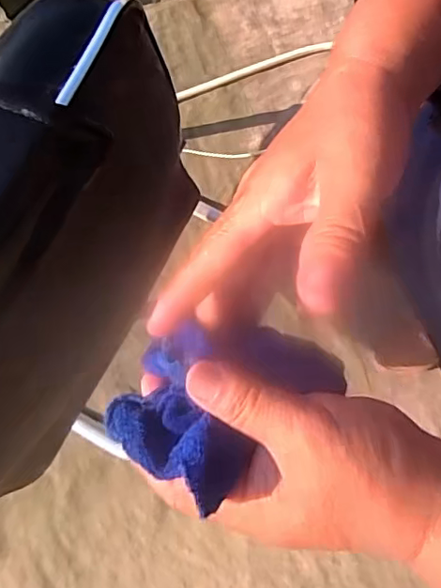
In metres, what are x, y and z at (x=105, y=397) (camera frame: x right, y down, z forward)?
(-0.236, 0.189, 1.279)

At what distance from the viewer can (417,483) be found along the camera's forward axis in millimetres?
257

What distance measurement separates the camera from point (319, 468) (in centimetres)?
25.6

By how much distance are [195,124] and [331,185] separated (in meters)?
1.174

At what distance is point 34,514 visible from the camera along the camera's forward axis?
131.7 cm

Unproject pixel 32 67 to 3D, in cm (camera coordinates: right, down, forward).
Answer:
(-11.1, -13.9, 30.4)

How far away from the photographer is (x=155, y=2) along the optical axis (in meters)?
1.349

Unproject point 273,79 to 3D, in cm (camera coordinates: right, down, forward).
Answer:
(14.4, -57.9, 129.6)

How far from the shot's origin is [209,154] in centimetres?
130.3

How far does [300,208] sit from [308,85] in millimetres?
1203

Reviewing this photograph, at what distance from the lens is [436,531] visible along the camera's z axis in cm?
25.7

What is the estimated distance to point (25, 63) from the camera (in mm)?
304

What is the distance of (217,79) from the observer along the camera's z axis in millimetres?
1305

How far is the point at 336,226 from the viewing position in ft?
0.661

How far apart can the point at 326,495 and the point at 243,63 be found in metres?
1.265
